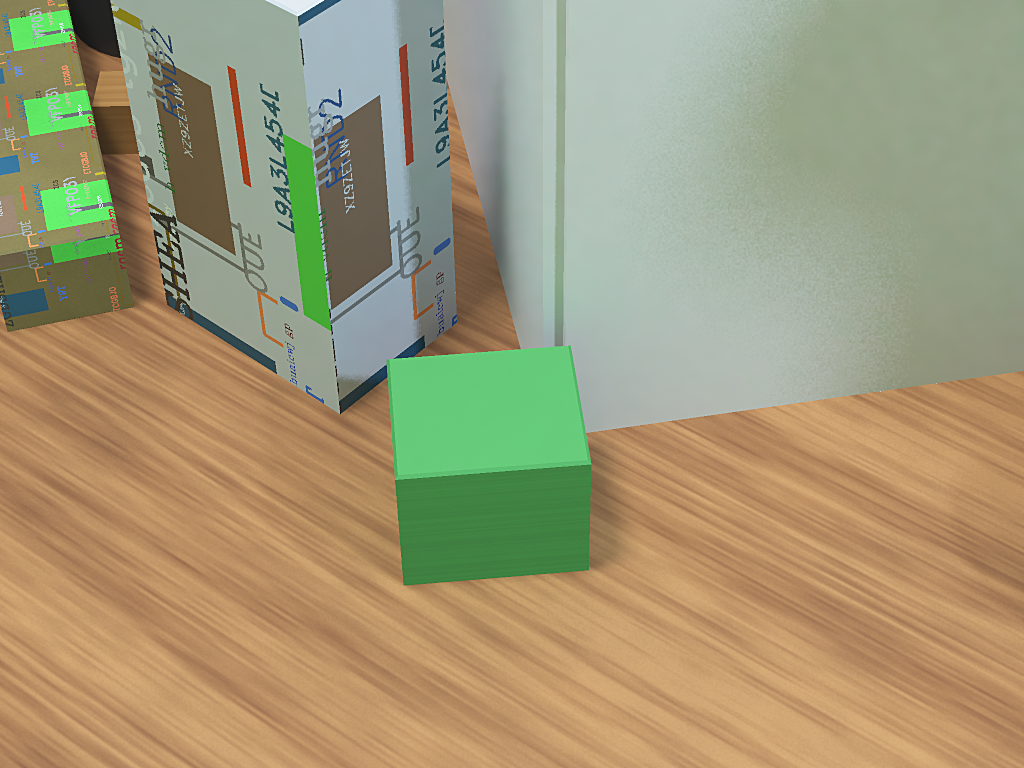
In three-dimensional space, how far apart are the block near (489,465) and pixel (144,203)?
Approximately 9.4 in
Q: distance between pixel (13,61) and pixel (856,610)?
Approximately 15.4 in
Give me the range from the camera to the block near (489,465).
Approximately 22.4 in
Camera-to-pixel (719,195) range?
Approximately 23.1 in
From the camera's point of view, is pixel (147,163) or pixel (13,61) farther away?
Pixel (13,61)
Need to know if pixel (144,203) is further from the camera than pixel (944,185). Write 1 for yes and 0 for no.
1
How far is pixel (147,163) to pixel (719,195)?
Approximately 7.8 in
